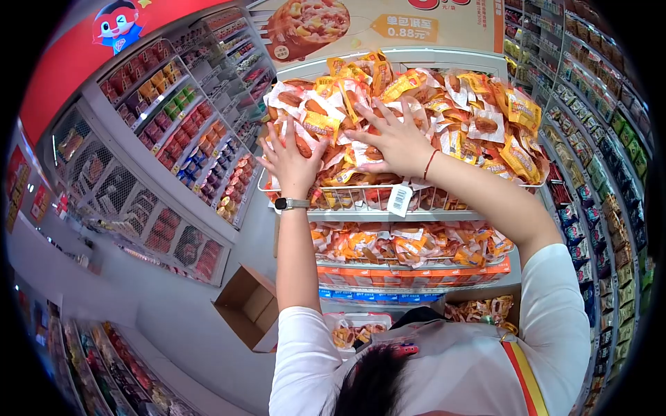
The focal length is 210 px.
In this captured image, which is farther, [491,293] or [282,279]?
[491,293]

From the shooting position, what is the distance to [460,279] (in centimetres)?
76.3

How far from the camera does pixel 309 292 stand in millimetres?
388

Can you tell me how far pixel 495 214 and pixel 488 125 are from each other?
0.590 feet

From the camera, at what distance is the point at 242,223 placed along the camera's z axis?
2092 mm

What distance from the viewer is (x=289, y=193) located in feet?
1.306

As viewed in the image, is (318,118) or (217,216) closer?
(318,118)

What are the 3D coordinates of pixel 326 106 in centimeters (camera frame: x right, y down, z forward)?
(-1.5, -20.9, 40.0)

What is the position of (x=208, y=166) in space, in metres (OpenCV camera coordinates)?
(-1.186, -0.398, 1.745)

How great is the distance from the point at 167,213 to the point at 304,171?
151.0cm

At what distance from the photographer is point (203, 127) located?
1626 millimetres

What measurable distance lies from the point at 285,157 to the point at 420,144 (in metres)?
0.256

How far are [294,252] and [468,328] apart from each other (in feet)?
1.091

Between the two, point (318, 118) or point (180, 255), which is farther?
point (180, 255)

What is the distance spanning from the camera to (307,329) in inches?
12.37

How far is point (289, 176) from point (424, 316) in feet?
1.853

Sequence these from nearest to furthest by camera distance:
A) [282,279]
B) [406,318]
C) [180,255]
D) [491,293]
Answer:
[282,279] < [406,318] < [491,293] < [180,255]

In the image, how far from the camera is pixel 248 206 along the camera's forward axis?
2.201m

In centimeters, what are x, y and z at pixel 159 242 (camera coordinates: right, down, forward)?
(-129.3, 24.7, 117.5)

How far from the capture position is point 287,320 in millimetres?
332

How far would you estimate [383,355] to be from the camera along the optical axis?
0.765ft

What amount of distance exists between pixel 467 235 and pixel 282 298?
1.793ft

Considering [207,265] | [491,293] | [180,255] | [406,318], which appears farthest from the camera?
[207,265]
